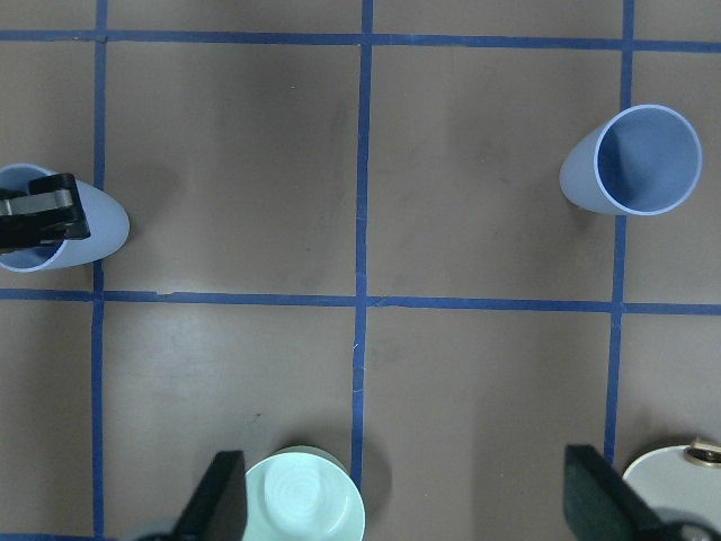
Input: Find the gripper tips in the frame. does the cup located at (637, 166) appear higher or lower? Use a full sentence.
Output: In the frame, the cup located at (637, 166) appears higher than the gripper tips.
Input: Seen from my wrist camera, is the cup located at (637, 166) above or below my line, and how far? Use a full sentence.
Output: In the gripper frame, the vertical correction needed to align with the cup located at (637, 166) is 4.6 in up.
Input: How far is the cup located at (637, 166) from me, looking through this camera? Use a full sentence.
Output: As far as I can tell, the cup located at (637, 166) is 17.7 in from the camera.
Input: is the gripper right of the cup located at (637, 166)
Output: nope
